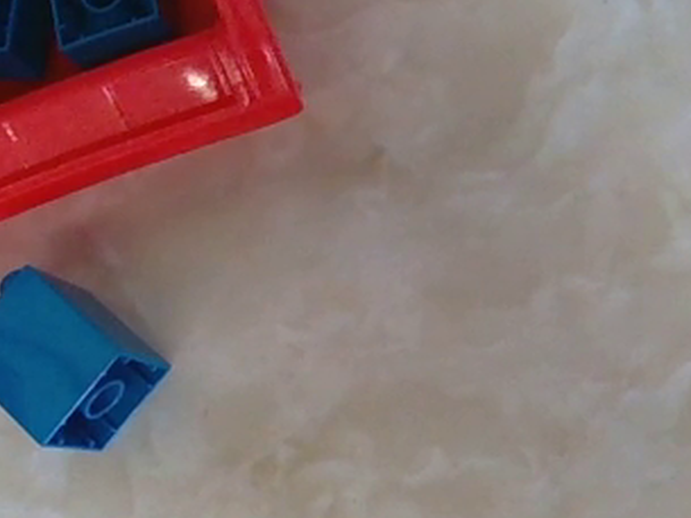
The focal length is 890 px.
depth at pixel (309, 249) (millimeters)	258
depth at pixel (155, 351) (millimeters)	262
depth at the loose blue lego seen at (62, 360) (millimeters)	232
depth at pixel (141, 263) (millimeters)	270
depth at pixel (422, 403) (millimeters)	240
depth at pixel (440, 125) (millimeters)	259
